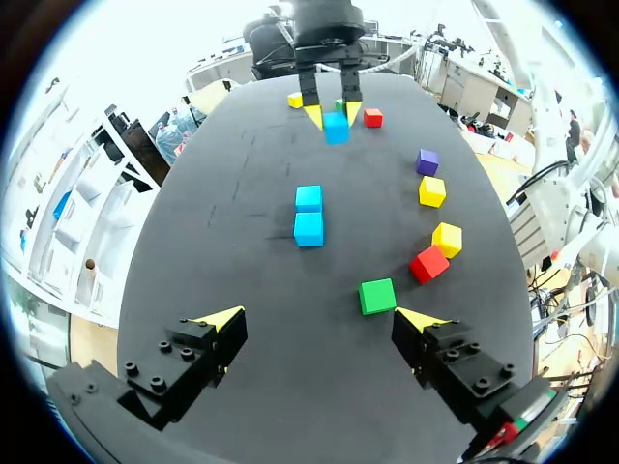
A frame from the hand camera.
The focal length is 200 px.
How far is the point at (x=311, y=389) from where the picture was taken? 17.0 centimetres
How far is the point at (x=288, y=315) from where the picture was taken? 21.1 centimetres
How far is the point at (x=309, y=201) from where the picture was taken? 24.4 centimetres
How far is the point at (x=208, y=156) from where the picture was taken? 36.7 centimetres
